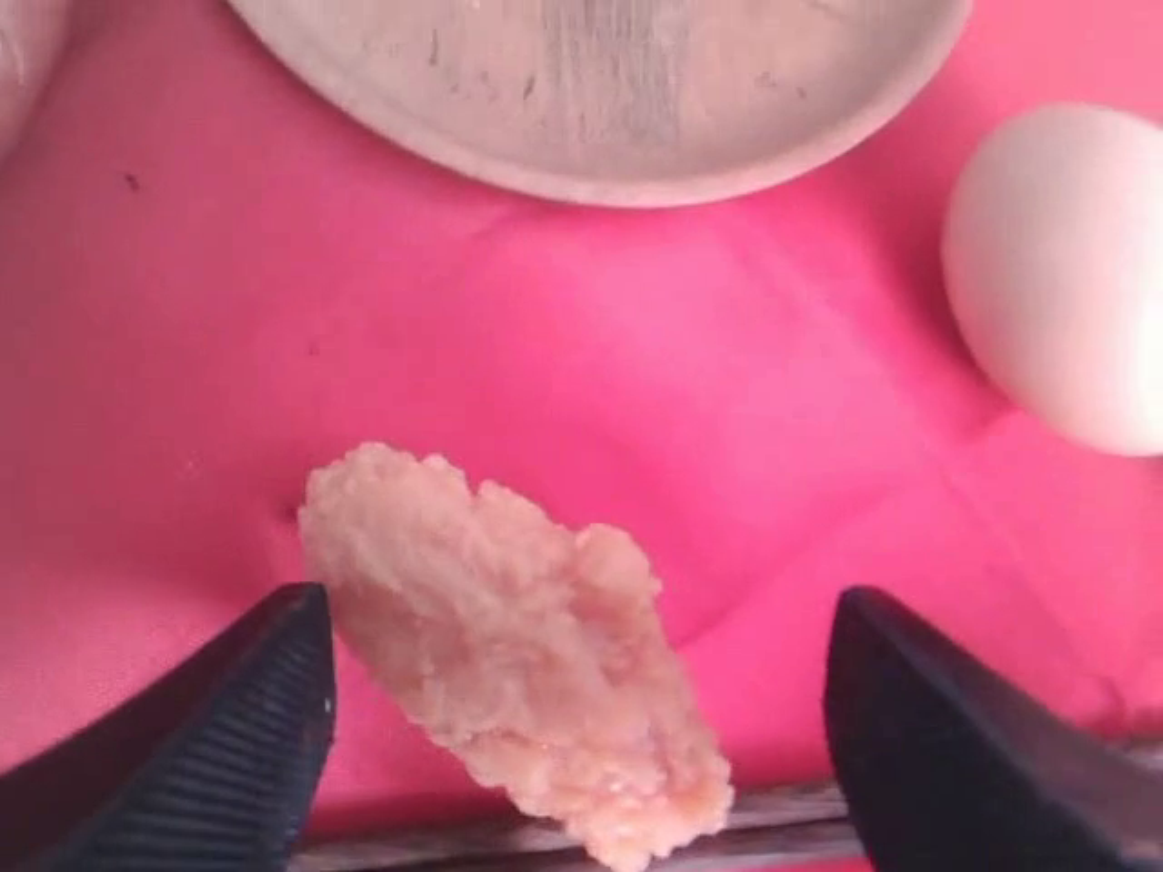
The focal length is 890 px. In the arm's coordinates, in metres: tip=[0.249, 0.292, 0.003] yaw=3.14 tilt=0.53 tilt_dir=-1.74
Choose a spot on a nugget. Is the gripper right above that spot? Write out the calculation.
Nugget: at (511, 656)
Going straight down, the gripper lands at: (589, 651)
Gap right in the image ≈ -0.011 m
Gap up in the image ≈ 0.000 m
Image right, in the arm's axes = (cos(yaw), sin(yaw)) = (cos(3.14), sin(3.14)) = (-1.000, 0.002)
Image up, in the arm's axes = (-sin(yaw), cos(yaw)) = (-0.002, -1.000)
Move = gap right * image right + gap up * image up = -0.011 * (-1.000, 0.002) + 0.000 * (-0.002, -1.000) = (0.011, 0.000) m
New position = tip + move = (0.249, 0.292) + (0.011, 0.000) = (0.260, 0.292) m
Distance to move = sqrt(0.011^2 + 0.000^2) = 0.011 m
Lined up (within 0.02 m)? 0.011 < 0.02, so yes
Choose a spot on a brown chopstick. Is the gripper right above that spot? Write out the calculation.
Brown chopstick: at (415, 842)
Going straight down, the gripper lands at: (589, 651)
Gap right in the image ≈ -0.023 m
Gap up in the image ≈ -0.028 m
Image right, in the arm's axes = (cos(yaw), sin(yaw)) = (cos(3.14), sin(3.14)) = (-1.000, 0.002)
Image up, in the arm's axes = (-sin(yaw), cos(yaw)) = (-0.002, -1.000)
Move = gap right * image right + gap up * image up = -0.023 * (-1.000, 0.002) + (-0.028) * (-0.002, -1.000) = (0.023, 0.028) m
New position = tip + move = (0.249, 0.292) + (0.023, 0.028) = (0.272, 0.320) m
Distance to move = sqrt(0.023^2 + 0.028^2) = 0.036 m
Lined up (within 0.02 m)? 0.036 >= 0.02, so no
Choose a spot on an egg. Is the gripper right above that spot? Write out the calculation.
Egg: at (1063, 273)
Going straight down, the gripper lands at: (589, 651)
Gap right in the image ≈ 0.069 m
Gap up in the image ≈ 0.054 m
Image right, in the arm's axes = (cos(yaw), sin(yaw)) = (cos(3.14), sin(3.14)) = (-1.000, 0.002)
Image up, in the arm's axes = (-sin(yaw), cos(yaw)) = (-0.002, -1.000)
Move = gap right * image right + gap up * image up = 0.069 * (-1.000, 0.002) + 0.054 * (-0.002, -1.000) = (-0.069, -0.054) m
New position = tip + move = (0.249, 0.292) + (-0.069, -0.054) = (0.180, 0.238) m
Distance to move = sqrt((-0.069)^2 + (-0.054)^2) = 0.088 m
Lined up (within 0.02 m)? 0.088 >= 0.02, so no
